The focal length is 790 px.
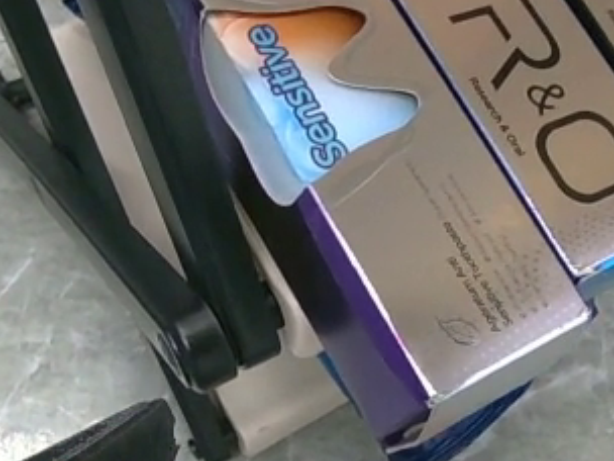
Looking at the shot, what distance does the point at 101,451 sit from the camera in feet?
0.40

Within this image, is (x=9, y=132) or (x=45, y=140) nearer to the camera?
(x=45, y=140)

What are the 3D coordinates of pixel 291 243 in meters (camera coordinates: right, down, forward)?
(-0.003, 0.003, 0.191)

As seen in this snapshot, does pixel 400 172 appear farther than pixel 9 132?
No

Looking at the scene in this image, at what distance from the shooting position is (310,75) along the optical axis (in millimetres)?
192

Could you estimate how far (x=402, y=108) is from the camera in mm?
192

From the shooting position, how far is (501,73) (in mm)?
201

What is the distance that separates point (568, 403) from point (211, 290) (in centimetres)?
32.2

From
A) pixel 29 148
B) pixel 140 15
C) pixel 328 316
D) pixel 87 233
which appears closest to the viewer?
pixel 140 15

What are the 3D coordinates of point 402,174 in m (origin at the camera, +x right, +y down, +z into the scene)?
(0.022, -0.013, 0.183)

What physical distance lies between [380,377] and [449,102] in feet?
0.23

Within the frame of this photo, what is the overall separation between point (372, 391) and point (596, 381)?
0.33 metres

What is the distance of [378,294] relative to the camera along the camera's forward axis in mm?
166

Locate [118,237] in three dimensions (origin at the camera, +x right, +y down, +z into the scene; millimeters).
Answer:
(-56, 3, 251)

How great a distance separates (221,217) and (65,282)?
0.27 metres

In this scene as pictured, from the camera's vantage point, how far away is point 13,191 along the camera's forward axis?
45.6 cm

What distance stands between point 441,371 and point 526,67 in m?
0.09

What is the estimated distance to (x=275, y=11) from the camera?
19.8 cm

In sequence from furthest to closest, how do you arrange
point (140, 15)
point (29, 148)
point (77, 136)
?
1. point (29, 148)
2. point (77, 136)
3. point (140, 15)

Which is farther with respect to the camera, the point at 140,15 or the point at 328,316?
the point at 328,316

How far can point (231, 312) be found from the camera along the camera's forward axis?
205mm

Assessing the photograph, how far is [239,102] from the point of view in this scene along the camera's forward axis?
0.19 metres

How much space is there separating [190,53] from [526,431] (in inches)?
12.84
